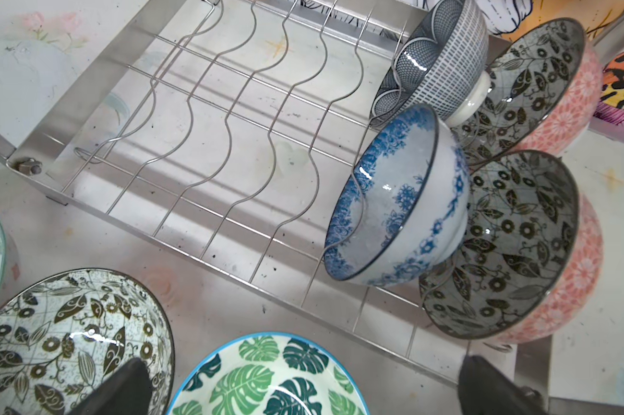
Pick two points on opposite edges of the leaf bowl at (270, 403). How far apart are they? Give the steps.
Physical span ~ 10.7 cm
Edges: (174, 397), (362, 397)
Span in pixels = 362 - 174 = 188 px
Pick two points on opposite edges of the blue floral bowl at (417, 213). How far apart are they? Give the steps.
Physical span ~ 8.9 cm
Edges: (364, 284), (448, 129)
Span in pixels = sqrt((448 - 364)**2 + (284 - 129)**2) = 176 px
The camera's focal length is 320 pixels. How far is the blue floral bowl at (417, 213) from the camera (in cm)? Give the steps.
Depth = focal length * physical span / span in pixels = 320 * 8.9 / 176 = 16.2 cm
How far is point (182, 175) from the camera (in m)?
0.295
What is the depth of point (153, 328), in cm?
22.1
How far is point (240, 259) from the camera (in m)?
0.269
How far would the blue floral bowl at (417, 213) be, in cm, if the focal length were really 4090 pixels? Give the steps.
Depth = focal length * physical span / span in pixels = 4090 * 8.9 / 176 = 206.8 cm
